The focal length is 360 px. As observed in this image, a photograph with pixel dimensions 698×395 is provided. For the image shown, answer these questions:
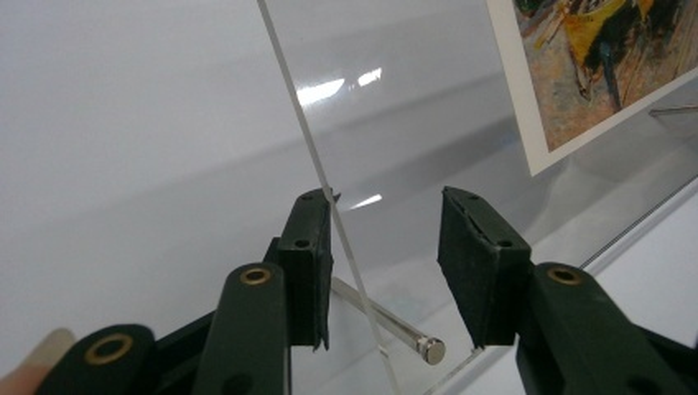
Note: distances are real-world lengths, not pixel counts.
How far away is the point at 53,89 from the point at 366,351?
0.248 m

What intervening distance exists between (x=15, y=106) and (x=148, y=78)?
0.075 meters

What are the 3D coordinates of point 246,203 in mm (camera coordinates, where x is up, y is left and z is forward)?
(-3, 55, 190)

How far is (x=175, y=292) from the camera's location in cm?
15.7

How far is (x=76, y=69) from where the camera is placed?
0.239m

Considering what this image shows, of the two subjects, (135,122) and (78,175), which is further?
(135,122)

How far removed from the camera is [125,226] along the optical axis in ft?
0.569

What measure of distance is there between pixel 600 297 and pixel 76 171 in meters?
0.230

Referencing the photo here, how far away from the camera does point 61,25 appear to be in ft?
0.878

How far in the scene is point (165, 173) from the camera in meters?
0.196

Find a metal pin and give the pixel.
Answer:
[395,326]

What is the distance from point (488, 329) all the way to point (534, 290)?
0.015 m

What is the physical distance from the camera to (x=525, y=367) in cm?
7.2

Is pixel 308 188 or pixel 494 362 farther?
pixel 308 188

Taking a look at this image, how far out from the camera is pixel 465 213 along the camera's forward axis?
87 millimetres

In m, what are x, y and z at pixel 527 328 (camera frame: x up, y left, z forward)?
(-0.026, -0.036, 0.071)

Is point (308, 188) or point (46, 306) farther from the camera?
point (308, 188)

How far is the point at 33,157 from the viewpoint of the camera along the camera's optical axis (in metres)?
0.191
